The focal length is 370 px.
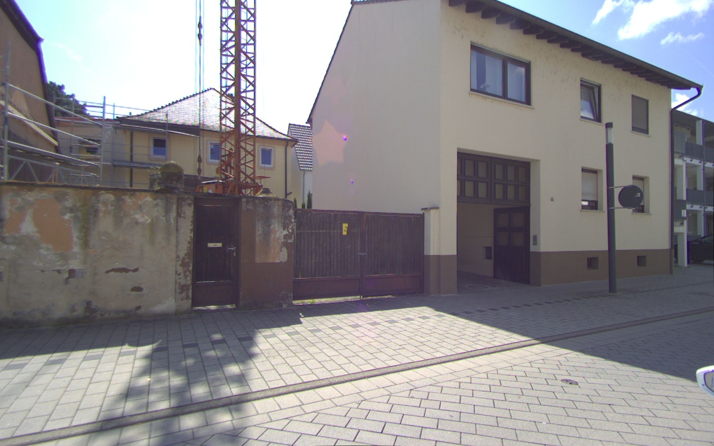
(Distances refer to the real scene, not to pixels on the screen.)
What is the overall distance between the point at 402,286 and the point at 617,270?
8.93 metres

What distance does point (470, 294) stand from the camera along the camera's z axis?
29.2 ft

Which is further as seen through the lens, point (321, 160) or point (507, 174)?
point (321, 160)

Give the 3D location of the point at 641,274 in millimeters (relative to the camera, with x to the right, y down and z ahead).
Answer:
(10200, 1710, 13246)

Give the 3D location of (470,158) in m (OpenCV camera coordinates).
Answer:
(3.07, -1.80, 10.18)

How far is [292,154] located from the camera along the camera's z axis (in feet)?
97.7

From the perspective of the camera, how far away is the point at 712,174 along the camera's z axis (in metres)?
30.9

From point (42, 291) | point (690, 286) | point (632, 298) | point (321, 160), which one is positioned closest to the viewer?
point (42, 291)

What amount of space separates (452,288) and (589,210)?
248 inches

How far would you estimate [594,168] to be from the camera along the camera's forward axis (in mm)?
12567

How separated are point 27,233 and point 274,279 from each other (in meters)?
3.89

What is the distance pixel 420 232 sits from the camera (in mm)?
9372

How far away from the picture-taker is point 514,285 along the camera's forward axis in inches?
419

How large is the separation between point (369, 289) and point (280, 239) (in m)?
2.53

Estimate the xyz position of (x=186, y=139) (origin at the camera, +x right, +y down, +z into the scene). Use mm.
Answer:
(-10711, -5088, 22595)

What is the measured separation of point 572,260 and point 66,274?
42.4ft

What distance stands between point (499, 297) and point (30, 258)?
8.84 metres

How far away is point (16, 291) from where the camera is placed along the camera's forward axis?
18.1ft

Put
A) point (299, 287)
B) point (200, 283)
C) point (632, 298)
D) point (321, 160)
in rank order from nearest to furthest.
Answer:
1. point (200, 283)
2. point (299, 287)
3. point (632, 298)
4. point (321, 160)

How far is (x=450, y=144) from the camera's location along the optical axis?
9.38 meters

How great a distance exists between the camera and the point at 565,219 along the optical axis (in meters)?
11.6

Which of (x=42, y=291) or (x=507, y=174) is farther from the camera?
(x=507, y=174)

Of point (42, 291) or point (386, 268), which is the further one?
point (386, 268)
